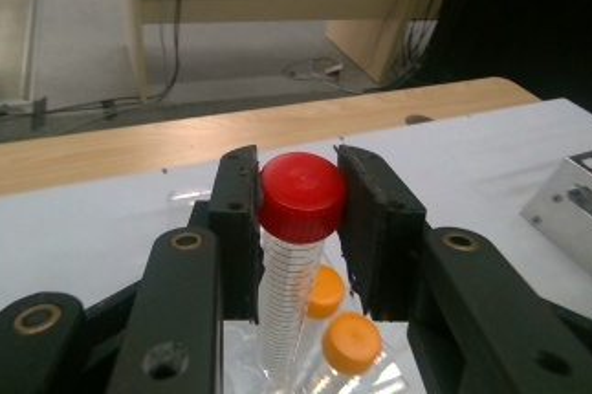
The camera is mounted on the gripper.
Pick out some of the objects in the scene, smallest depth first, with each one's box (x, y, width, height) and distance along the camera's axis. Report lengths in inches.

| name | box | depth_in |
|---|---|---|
| orange capped tube | [295, 313, 86, 81] | 5.7 |
| orange capped tube | [291, 264, 55, 123] | 6.3 |

